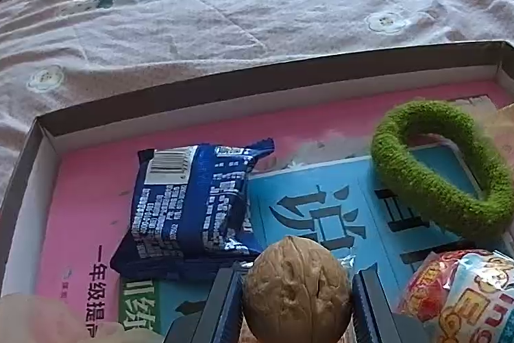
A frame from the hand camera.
With y measured upward from the image's bottom edge, is the y of the wrapped toy egg near (499,319) greater than the y of the blue snack packet near (191,210)? Answer: no
Reading this image like a line of Arabic text, which would you reach first, the walnut near (297,304) or the blue snack packet near (191,210)? Answer: the walnut
Loading items starting from the right side of the image, is the walnut near (297,304) loaded before or after the blue snack packet near (191,210)? Answer: before
Of the two upright gridlines in a rule-of-thirds overlay, which one, right or left, is closer to the wrapped toy egg near (499,319)? Answer: right
